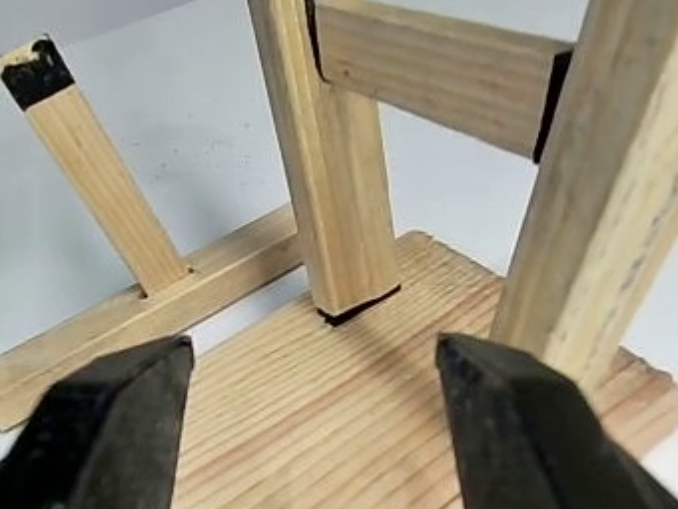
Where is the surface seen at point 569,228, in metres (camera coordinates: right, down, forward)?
(0.046, -0.005, 0.123)

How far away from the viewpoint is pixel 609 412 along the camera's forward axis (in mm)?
179

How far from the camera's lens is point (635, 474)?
62 millimetres

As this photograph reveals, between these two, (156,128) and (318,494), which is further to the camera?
(156,128)

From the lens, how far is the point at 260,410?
0.690 ft

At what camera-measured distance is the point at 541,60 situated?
0.131m

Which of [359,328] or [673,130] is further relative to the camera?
[359,328]

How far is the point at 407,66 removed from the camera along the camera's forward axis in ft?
0.542

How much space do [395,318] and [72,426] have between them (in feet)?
0.561

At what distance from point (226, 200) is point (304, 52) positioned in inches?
7.52

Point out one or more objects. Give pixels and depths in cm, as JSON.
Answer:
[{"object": "crossbar", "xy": [439, 72], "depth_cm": 15.7}, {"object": "upright legs", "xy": [302, 46], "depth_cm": 19.4}]

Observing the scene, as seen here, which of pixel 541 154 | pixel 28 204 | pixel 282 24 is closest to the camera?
pixel 541 154

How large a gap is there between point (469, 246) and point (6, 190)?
365mm

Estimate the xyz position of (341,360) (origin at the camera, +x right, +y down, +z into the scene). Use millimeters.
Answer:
(1, 39, 220)

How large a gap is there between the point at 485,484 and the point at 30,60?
0.708ft

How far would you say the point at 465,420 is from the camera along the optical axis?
9.0 centimetres

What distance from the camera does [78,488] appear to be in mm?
60

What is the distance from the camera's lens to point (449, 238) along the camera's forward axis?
29.5 centimetres
